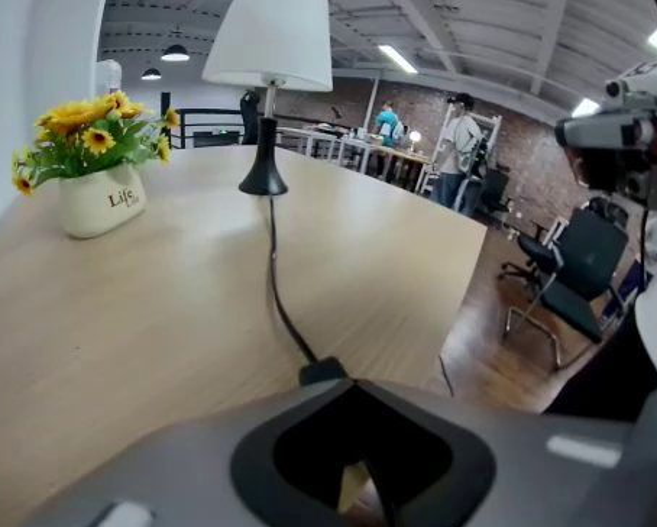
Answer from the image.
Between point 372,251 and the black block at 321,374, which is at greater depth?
point 372,251

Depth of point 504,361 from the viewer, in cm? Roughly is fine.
112

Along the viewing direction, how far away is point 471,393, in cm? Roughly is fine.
94

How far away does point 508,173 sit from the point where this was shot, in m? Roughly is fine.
3.48

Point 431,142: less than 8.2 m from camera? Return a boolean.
True

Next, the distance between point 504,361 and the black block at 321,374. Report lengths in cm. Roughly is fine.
166

